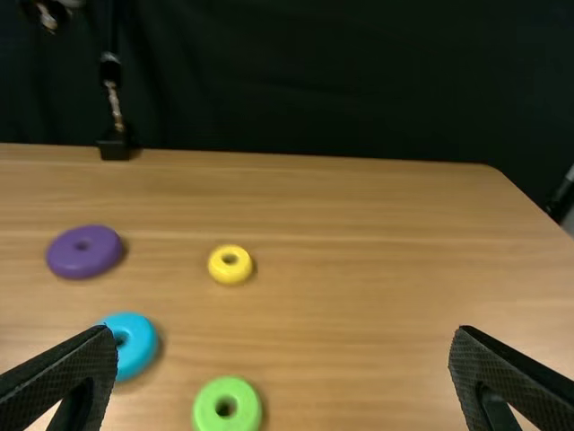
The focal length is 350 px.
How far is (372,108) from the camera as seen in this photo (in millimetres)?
681

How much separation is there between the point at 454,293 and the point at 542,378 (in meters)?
0.377

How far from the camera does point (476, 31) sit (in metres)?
0.600

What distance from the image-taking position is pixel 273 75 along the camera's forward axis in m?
0.652

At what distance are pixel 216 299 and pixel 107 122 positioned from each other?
1.705 feet

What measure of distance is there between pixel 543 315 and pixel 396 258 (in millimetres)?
167

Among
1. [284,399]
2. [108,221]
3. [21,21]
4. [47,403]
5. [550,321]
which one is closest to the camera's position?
[47,403]

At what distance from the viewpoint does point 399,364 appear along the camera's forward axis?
32.6cm

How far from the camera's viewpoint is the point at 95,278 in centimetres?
38.0

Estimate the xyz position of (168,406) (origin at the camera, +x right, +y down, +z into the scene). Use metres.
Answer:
(-0.092, 0.154, 0.281)

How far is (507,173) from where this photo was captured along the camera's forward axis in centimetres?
75.3

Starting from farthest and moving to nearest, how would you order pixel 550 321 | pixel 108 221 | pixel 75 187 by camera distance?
pixel 75 187, pixel 108 221, pixel 550 321

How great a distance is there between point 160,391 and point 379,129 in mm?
608

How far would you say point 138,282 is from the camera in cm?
38.0

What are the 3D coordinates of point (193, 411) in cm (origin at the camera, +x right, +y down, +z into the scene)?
(-6.7, 14.8, 26.2)

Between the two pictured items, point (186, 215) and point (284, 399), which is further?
point (186, 215)

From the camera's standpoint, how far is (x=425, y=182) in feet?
1.969

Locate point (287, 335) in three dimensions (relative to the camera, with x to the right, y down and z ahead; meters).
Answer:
(0.006, 0.116, 0.342)

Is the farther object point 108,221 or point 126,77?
point 126,77

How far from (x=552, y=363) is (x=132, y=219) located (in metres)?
0.502

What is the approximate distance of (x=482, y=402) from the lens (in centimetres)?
8.1

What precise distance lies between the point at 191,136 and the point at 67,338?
19.31 inches

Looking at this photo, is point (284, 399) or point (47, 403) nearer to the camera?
point (47, 403)
